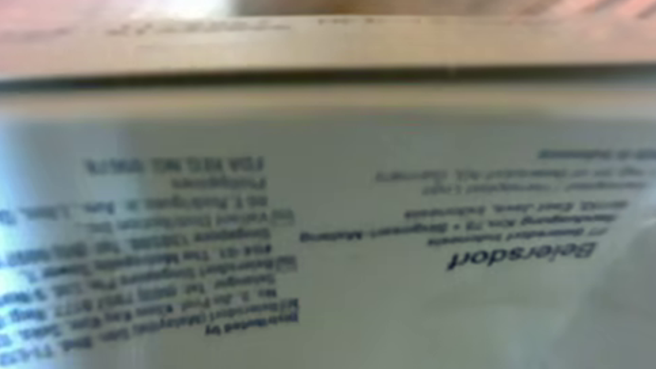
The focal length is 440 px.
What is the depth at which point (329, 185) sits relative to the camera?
53 mm

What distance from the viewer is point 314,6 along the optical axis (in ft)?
0.413

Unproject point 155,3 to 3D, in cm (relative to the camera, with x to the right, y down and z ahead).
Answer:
(-4.9, -5.1, 12.6)

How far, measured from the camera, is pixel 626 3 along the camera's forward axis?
123 millimetres

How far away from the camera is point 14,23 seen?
0.129 metres

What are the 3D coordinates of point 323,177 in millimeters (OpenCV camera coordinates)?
(0, -1, 53)

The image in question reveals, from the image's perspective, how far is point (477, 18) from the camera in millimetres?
126

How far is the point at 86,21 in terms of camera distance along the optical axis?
0.128 m

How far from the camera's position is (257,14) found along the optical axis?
0.127 metres

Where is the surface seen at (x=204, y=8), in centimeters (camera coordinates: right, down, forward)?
(-3.5, -5.0, 12.6)

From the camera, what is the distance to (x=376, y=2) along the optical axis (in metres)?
0.125

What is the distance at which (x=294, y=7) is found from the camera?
126mm
